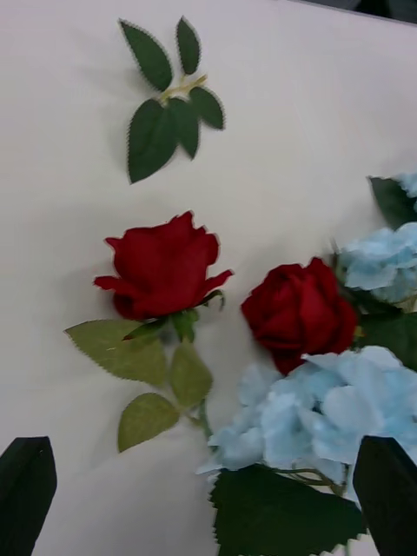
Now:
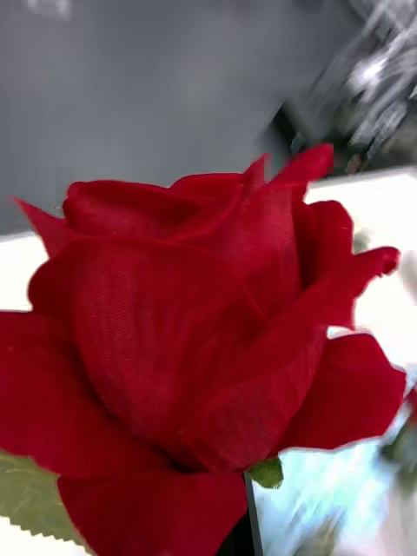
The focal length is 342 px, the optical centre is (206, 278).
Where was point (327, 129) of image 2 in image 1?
out of view
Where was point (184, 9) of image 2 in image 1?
out of view
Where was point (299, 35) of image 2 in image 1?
out of view
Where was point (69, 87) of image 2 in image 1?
out of view
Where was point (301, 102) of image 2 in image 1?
out of view
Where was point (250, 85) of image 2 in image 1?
out of view
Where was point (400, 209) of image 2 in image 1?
out of view
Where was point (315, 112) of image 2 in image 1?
out of view
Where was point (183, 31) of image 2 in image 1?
out of view
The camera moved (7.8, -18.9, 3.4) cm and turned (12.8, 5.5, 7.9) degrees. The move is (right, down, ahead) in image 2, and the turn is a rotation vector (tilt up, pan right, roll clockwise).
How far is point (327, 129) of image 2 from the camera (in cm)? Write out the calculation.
Same point in image 1: out of view, so can't triangulate
Depth ≈ 238.3 cm
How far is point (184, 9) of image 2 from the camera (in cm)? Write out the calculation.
Same point in image 1: out of view, so can't triangulate
Depth ≈ 272.2 cm
